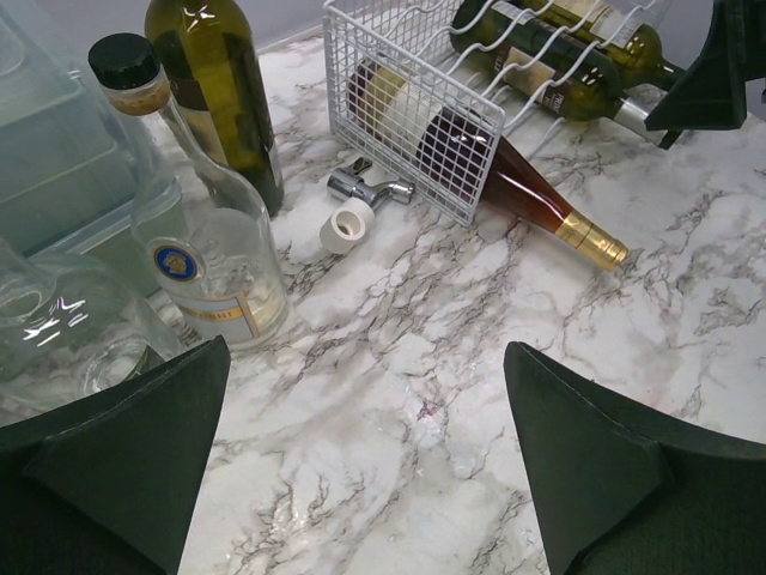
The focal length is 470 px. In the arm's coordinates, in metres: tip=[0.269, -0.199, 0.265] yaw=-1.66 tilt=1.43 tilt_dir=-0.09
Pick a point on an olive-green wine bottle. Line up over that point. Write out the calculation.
Olive-green wine bottle: at (200, 38)
Where the gripper would land: (366, 488)
Offset right in the picture ≈ -0.121 m
Offset up in the picture ≈ 0.253 m
Picture right, in the arm's axes = (cos(yaw), sin(yaw)) = (cos(-1.66), sin(-1.66)) = (-0.089, -0.996)
Picture up, in the arm's axes = (-sin(yaw), cos(yaw)) = (0.996, -0.089)
Move = offset right × picture right + offset up × picture up = -0.121 × (-0.089, -0.996) + 0.253 × (0.996, -0.089) = (0.263, 0.098) m
Goal = tip + move = (0.269, -0.199) + (0.263, 0.098) = (0.532, -0.101) m
Length of the move = √(0.263² + 0.098²) = 0.281 m
Already lined up (within 0.02 m)? 0.281 ≥ 0.02, so no
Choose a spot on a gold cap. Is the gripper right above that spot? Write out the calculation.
Gold cap: at (578, 230)
Where the gripper would land: (366, 488)
Offset right in the picture ≈ 0.191 m
Offset up in the picture ≈ 0.218 m
Picture right, in the arm's axes = (cos(yaw), sin(yaw)) = (cos(-1.66), sin(-1.66)) = (-0.089, -0.996)
Picture up, in the arm's axes = (-sin(yaw), cos(yaw)) = (0.996, -0.089)
Move = offset right × picture right + offset up × picture up = 0.191 × (-0.089, -0.996) + 0.218 × (0.996, -0.089) = (0.200, -0.210) m
Goal = tip + move = (0.269, -0.199) + (0.200, -0.210) = (0.469, -0.409) m
Length of the move = √(0.200² + (-0.210)²) = 0.290 m
Lined up (within 0.02 m)? 0.290 ≥ 0.02, so no
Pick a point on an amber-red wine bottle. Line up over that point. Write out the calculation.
Amber-red wine bottle: at (448, 144)
Where the gripper would land: (366, 488)
Offset right in the picture ≈ 0.069 m
Offset up in the picture ≈ 0.287 m
Picture right, in the arm's axes = (cos(yaw), sin(yaw)) = (cos(-1.66), sin(-1.66)) = (-0.089, -0.996)
Picture up, in the arm's axes = (-sin(yaw), cos(yaw)) = (0.996, -0.089)
Move = offset right × picture right + offset up × picture up = 0.069 × (-0.089, -0.996) + 0.287 × (0.996, -0.089) = (0.280, -0.094) m
Goal = tip + move = (0.269, -0.199) + (0.280, -0.094) = (0.549, -0.293) m
Length of the move = √(0.280² + (-0.094)²) = 0.295 m
Already lined up (within 0.02 m)? 0.295 ≥ 0.02, so no
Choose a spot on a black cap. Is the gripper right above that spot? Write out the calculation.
Black cap: at (123, 60)
Where the gripper would land: (366, 488)
Offset right in the picture ≈ -0.112 m
Offset up in the picture ≈ 0.135 m
Picture right, in the arm's axes = (cos(yaw), sin(yaw)) = (cos(-1.66), sin(-1.66)) = (-0.089, -0.996)
Picture up, in the arm's axes = (-sin(yaw), cos(yaw)) = (0.996, -0.089)
Move = offset right × picture right + offset up × picture up = -0.112 × (-0.089, -0.996) + 0.135 × (0.996, -0.089) = (0.144, 0.100) m
Goal = tip + move = (0.269, -0.199) + (0.144, 0.100) = (0.413, -0.099) m
Length of the move = √(0.144² + 0.100²) = 0.175 m
Lined up (within 0.02 m)? 0.175 ≥ 0.02, so no
